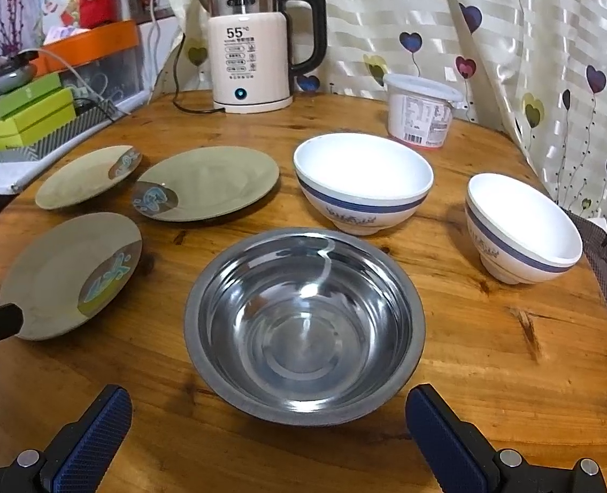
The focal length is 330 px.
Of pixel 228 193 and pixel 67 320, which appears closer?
pixel 67 320

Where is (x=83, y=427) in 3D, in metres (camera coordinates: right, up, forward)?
(-0.058, -0.047, 0.063)

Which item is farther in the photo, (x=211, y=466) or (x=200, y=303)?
(x=200, y=303)

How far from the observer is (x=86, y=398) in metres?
0.157

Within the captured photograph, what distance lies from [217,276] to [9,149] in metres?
0.653

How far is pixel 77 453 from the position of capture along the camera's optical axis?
5.4 cm

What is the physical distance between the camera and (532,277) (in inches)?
7.94

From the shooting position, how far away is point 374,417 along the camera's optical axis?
0.162m

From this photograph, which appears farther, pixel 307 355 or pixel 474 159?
pixel 474 159

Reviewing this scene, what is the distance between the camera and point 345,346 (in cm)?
19.3

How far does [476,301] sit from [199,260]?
22.1 cm

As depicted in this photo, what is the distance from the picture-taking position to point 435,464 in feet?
0.250

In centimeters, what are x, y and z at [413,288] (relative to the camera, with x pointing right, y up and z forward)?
(6.4, -2.3, 18.3)

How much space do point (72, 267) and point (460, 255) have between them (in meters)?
0.342

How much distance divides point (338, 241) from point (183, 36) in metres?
0.622

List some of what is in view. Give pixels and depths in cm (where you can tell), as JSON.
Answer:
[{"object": "shiny stainless-steel bowl", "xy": [305, 325], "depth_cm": 20.5}, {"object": "white lidded plastic tub", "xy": [422, 111], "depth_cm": 39.8}, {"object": "heart-patterned curtain", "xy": [535, 36]}, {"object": "black handle", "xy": [320, 27], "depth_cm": 46.5}, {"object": "blue band", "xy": [363, 207]}]

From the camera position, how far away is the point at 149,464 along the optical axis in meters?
0.133

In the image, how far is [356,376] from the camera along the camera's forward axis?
0.175 metres
